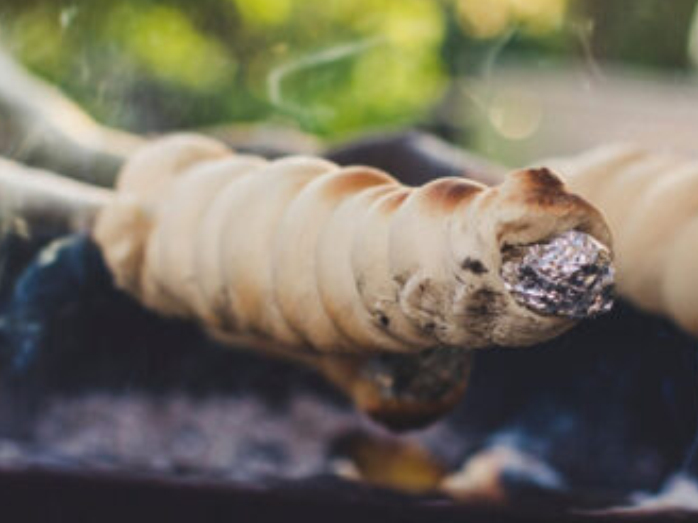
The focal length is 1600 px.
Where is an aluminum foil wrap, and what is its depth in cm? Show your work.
Position in the image: (560, 275)
Edge pixels: (499, 271), (611, 279)
Apparent size = √((611 − 499)² + (279 − 271)²) = 112 px
Physical size ≈ 2.9 cm
Distance from the camera = focal length × physical size / apparent size = 1600 × 2.9 / 112 = 41.4 cm
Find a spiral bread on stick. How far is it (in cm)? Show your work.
Position in the image: (352, 254)
Edge pixels: (92, 232), (607, 275)
Apparent size = √((607 − 92)² + (275 − 232)²) = 517 px
Physical size ≈ 14.4 cm
Distance from the camera = focal length × physical size / apparent size = 1600 × 14.4 / 517 = 44.6 cm
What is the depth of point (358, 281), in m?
0.436
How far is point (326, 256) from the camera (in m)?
0.444
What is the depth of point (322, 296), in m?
0.447
